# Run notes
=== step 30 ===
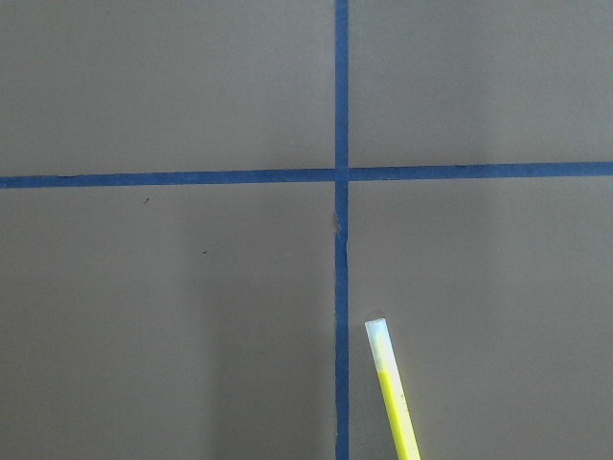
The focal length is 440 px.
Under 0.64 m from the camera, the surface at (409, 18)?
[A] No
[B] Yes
B
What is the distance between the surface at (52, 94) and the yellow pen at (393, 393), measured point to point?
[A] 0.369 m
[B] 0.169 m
A
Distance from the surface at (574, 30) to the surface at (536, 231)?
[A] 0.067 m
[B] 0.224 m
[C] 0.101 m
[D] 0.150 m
D
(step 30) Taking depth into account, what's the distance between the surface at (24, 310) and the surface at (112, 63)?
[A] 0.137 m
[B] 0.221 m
B
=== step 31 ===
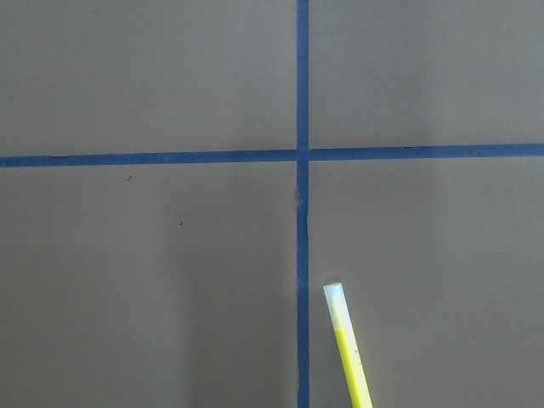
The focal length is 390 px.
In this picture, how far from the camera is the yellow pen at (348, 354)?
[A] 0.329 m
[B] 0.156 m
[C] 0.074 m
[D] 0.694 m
A
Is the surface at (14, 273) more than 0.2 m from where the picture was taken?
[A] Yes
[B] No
A
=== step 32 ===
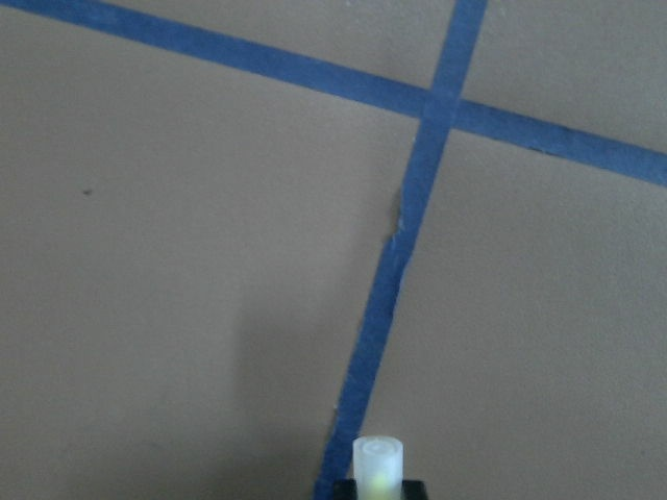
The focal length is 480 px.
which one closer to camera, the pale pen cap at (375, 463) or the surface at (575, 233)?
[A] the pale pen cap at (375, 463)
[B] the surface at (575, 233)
A
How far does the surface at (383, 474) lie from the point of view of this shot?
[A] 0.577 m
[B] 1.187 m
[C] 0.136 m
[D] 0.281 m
C
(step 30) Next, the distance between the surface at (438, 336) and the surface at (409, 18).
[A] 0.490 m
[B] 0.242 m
B
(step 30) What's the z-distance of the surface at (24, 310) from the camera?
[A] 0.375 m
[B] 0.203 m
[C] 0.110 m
A
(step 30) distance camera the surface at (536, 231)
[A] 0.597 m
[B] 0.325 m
B
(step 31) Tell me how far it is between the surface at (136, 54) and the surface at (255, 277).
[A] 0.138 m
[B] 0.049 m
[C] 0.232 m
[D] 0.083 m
C
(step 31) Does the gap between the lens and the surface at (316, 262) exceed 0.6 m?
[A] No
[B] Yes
A
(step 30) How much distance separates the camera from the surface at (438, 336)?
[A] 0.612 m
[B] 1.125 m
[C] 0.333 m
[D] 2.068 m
C
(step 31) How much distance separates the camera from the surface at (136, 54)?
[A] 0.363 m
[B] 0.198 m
A
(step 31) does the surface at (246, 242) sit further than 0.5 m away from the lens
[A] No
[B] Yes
A
